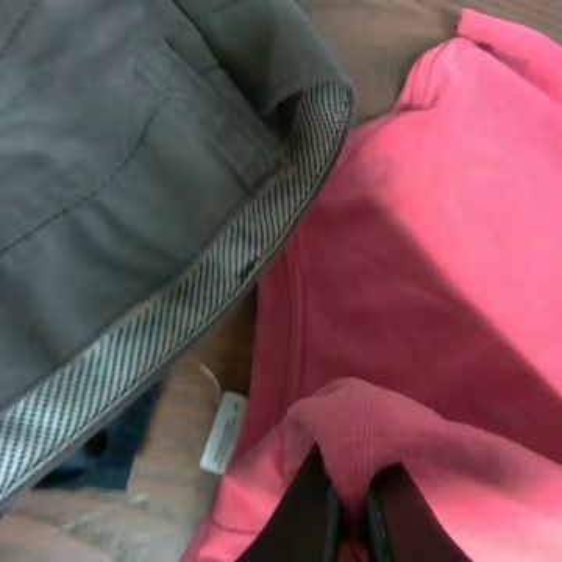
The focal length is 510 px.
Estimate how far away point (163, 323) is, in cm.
14.8
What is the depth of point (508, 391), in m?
0.250
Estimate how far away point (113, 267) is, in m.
0.144
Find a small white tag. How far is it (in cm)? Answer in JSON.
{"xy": [230, 416], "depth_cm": 21.7}
